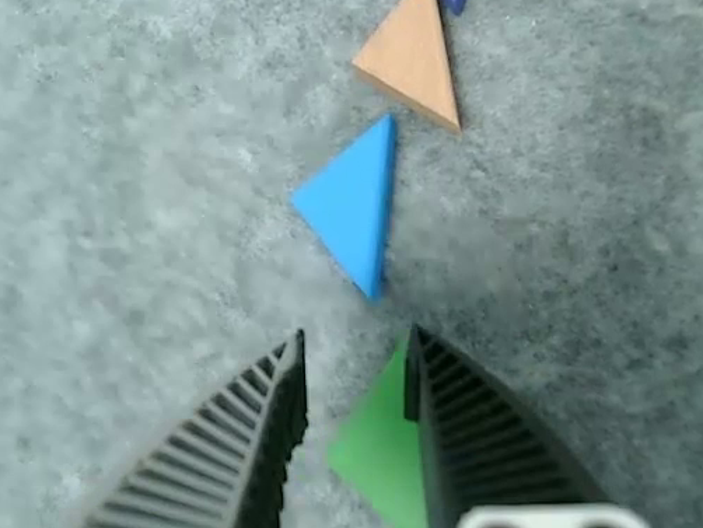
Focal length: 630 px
Along the viewing direction, how far away is the surface at (621, 525) in inches?
about 2.9 inches
Can you see the green triangle? True or false?
true
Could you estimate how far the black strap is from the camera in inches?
I can't spot any black strap.
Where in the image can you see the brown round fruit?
I don't see a brown round fruit.
